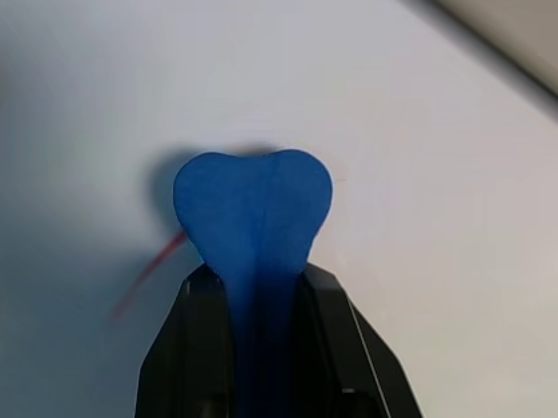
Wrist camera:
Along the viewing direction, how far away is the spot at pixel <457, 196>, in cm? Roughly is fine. approx. 16 centimeters
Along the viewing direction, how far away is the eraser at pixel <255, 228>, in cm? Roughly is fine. approx. 12 centimeters
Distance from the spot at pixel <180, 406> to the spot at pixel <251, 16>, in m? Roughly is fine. approx. 0.11 meters
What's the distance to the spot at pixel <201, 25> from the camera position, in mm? approx. 151 millimeters
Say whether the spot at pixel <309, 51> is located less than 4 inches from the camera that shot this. no
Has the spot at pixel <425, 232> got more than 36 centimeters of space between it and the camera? no
